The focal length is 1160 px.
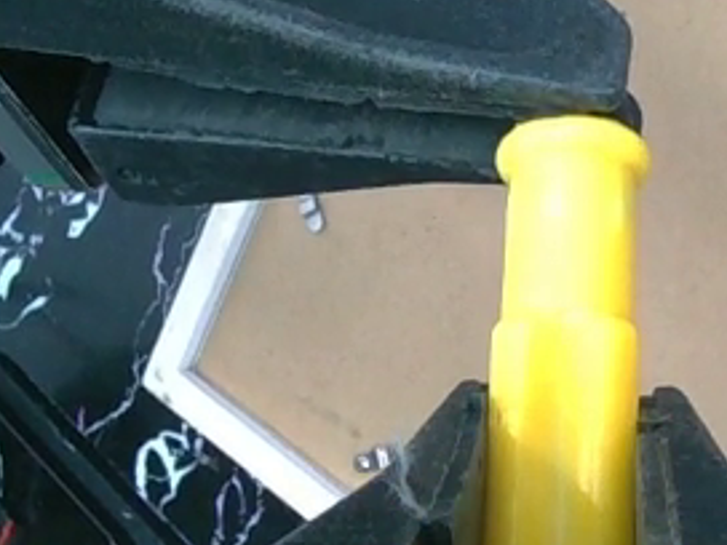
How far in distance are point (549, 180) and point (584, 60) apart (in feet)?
0.055

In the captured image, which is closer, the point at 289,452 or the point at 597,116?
the point at 597,116

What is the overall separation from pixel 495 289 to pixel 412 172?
10.42 inches

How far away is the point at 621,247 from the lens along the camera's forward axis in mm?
130

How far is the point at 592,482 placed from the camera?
0.119 m

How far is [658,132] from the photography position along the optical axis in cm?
38.1

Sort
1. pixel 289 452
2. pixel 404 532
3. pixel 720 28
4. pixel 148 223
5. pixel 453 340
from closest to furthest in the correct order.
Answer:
pixel 404 532
pixel 720 28
pixel 453 340
pixel 289 452
pixel 148 223

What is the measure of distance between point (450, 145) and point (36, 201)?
459mm

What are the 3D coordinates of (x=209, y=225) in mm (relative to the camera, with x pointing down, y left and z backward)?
(-19, 59, -492)

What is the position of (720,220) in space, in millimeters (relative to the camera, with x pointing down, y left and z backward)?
(-17, -116, -367)

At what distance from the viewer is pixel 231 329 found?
0.496 meters

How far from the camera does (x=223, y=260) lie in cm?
49.0

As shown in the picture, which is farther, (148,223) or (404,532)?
(148,223)

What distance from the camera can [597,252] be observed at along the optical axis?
5.04 inches

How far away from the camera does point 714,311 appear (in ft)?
1.208

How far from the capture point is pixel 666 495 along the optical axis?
0.101 meters

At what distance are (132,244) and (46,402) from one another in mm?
95

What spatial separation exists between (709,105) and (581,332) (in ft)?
0.880

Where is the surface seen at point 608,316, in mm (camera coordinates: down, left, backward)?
(5, -27, -126)

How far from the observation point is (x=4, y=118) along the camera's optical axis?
17.3 cm

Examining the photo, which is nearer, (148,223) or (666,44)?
(666,44)

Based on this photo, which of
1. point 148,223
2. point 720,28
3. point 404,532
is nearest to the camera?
point 404,532

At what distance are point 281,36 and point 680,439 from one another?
0.214 ft
